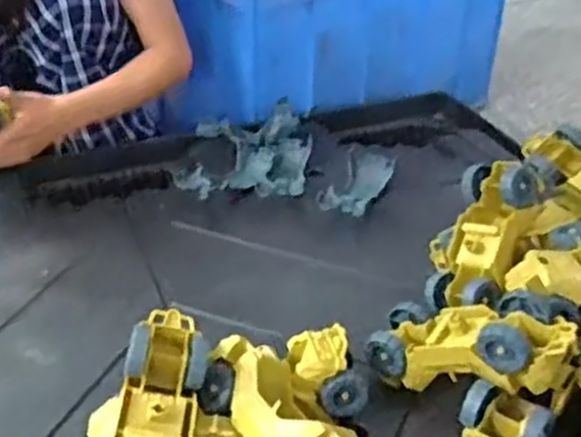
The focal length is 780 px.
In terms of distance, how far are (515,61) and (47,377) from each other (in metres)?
1.094

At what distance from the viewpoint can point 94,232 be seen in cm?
87.7

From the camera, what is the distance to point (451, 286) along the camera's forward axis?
0.727m

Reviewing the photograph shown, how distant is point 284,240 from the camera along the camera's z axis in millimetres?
872

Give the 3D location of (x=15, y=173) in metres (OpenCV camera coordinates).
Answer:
(-0.348, -0.057, 0.966)

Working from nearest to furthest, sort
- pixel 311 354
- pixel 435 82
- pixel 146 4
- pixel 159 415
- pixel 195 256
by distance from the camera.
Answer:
pixel 159 415, pixel 311 354, pixel 195 256, pixel 146 4, pixel 435 82

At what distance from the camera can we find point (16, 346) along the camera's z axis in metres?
0.713

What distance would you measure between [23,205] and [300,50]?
0.423m

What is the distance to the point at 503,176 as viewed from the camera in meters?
0.717

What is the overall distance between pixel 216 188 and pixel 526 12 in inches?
41.76

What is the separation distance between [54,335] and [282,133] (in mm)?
412

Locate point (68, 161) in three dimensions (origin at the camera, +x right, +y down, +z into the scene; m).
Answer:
(-0.288, -0.073, 0.996)

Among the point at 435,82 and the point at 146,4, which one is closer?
the point at 146,4

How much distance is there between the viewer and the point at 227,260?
0.836 m

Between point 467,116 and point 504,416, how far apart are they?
0.588m

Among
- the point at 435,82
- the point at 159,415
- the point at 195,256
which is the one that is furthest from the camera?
the point at 435,82

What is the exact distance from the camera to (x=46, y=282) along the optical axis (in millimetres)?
795

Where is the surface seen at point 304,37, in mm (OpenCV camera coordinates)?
(19, -249, 1060)

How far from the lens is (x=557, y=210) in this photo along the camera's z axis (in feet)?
2.626

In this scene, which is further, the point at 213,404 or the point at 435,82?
the point at 435,82

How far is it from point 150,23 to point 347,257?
378mm

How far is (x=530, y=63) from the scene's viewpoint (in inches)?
57.41

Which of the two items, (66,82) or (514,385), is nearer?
(514,385)
